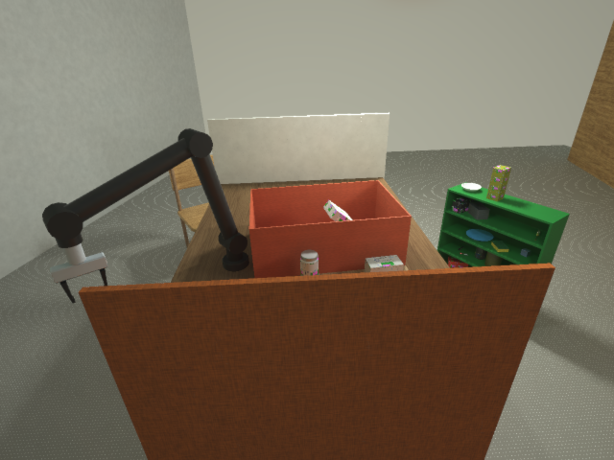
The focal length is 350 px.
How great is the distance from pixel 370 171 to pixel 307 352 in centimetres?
161.9

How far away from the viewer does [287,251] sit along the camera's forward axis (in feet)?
4.247

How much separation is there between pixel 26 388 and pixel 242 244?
1.575 metres

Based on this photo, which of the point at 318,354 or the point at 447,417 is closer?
the point at 318,354

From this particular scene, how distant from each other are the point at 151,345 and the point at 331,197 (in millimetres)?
1028

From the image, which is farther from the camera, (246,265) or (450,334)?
(246,265)

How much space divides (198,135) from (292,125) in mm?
1131

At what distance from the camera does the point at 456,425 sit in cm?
109.8

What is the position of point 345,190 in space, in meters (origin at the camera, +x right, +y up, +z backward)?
(0.184, 0.188, -1.641)

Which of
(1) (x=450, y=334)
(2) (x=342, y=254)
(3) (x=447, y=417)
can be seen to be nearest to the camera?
(1) (x=450, y=334)

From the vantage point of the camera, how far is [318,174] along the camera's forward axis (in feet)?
7.542

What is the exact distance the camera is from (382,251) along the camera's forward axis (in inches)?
53.13

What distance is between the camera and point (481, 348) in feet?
3.092

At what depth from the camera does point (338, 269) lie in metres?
1.363

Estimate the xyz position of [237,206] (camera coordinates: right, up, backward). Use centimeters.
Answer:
(-39.3, 13.3, -196.0)

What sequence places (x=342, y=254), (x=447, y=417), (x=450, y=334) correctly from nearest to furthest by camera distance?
(x=450, y=334) → (x=447, y=417) → (x=342, y=254)

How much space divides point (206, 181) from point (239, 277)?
1.294ft

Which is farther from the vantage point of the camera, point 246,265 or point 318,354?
point 246,265

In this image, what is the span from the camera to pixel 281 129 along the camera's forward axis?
2150 millimetres

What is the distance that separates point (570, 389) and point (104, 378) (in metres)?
2.479

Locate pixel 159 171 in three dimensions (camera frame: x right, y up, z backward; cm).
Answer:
(-45.3, 18.1, -106.7)

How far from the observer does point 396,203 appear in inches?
55.89

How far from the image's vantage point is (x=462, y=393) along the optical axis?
1027 millimetres
